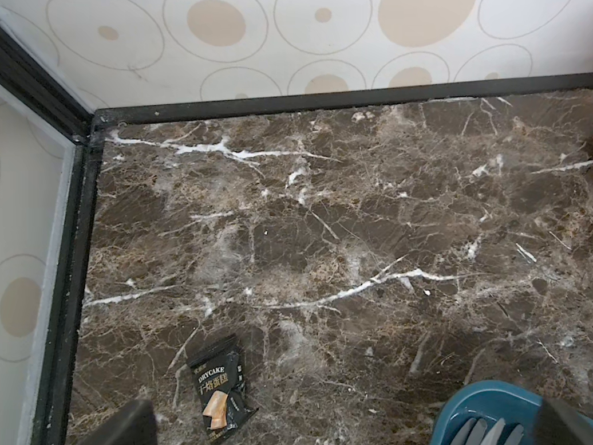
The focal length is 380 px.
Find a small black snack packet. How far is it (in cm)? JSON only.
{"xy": [218, 364], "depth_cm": 35.9}
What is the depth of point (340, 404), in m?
0.368
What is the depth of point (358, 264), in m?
0.414
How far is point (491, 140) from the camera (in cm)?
46.6
